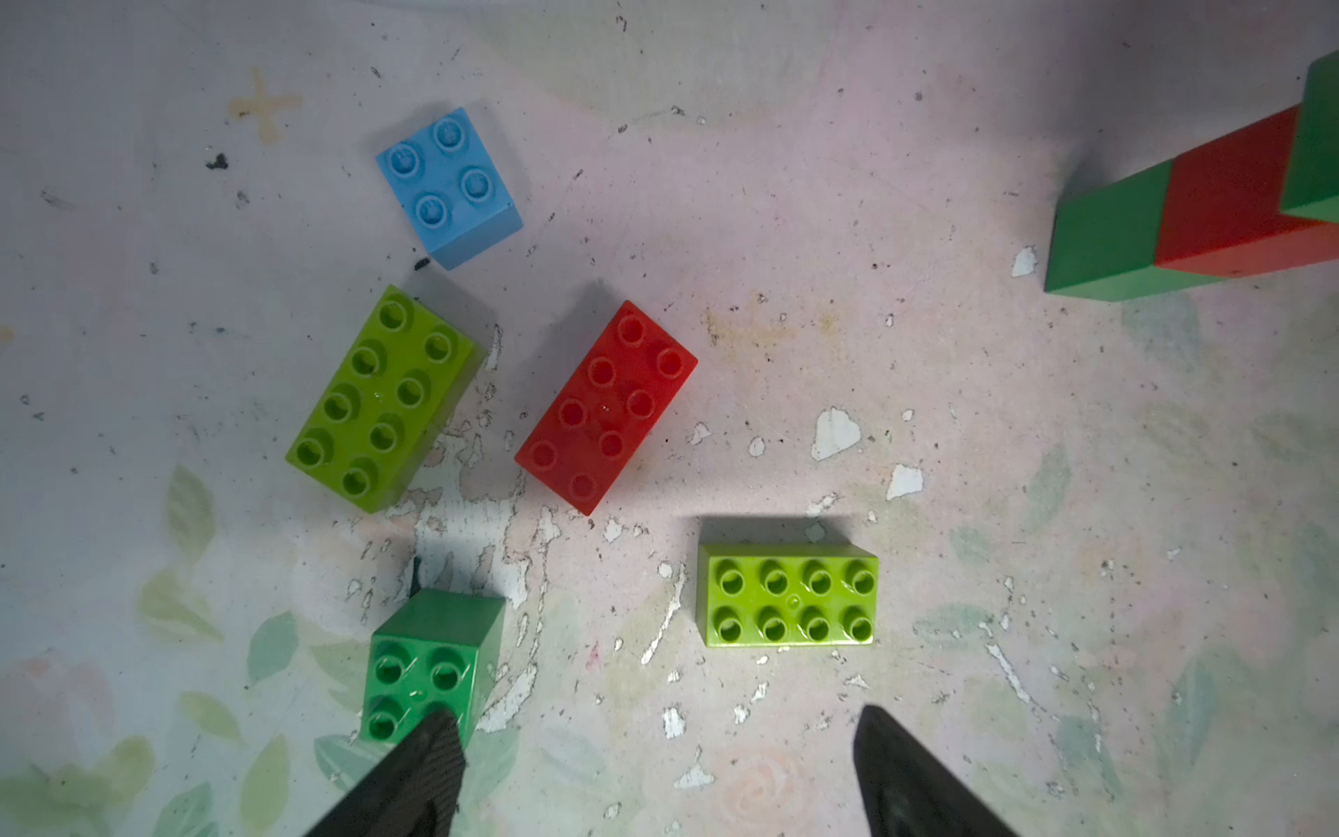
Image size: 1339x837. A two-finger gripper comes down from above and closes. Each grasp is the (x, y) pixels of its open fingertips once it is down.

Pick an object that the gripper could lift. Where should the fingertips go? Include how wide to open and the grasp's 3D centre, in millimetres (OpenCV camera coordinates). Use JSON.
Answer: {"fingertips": [[776, 658], [782, 513]], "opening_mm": 53, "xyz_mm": [48, 50, 181]}

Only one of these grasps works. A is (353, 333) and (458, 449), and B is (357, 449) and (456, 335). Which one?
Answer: A

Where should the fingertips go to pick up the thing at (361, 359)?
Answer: [[329, 355], [468, 446]]

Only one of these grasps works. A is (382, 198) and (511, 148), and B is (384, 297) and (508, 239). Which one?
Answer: A

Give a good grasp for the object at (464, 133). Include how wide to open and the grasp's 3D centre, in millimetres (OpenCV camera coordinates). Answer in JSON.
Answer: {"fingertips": [[389, 241], [527, 158]], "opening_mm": 54, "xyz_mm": [-68, -80, 162]}

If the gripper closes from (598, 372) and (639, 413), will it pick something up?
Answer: No

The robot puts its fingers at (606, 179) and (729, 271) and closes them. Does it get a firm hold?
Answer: No

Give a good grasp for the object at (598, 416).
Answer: [[548, 359], [667, 455]]

